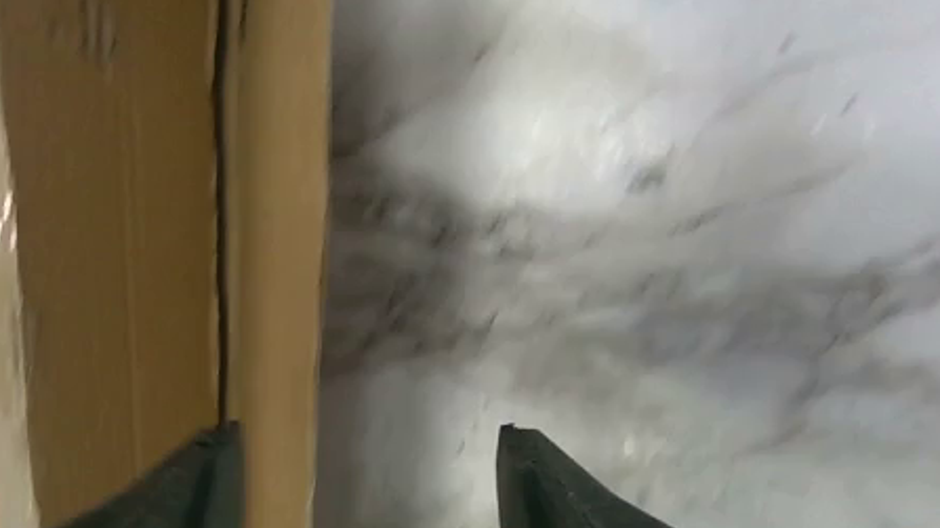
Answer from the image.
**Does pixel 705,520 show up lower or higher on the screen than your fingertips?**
In the 2D image, pixel 705,520 appears lower than the fingertips.

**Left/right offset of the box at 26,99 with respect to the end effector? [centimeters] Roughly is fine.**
Close to 6 cm left.

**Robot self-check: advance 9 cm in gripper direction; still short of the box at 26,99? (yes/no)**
No.

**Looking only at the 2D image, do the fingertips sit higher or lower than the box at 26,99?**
In the 2D image, the fingertips appear lower than the box at 26,99.

